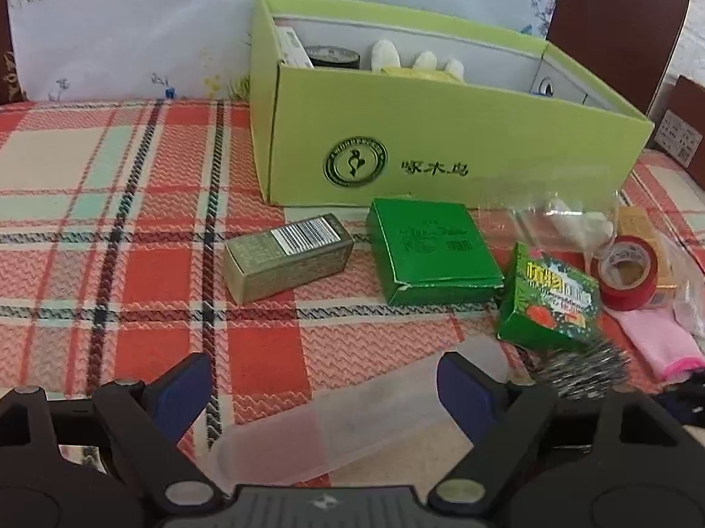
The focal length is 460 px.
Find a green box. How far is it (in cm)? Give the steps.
Pixel: (430, 251)
Edge pixels: (372, 251), (489, 251)
Size in the image = 489 − 372 = 117 px
Real size ≈ 6.4 cm
Depth = focal length × real size ÷ size in the image = 460 × 6.4 ÷ 117 = 25.2 cm
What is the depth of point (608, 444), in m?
0.063
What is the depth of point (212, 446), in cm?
16.0
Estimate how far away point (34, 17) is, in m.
0.278
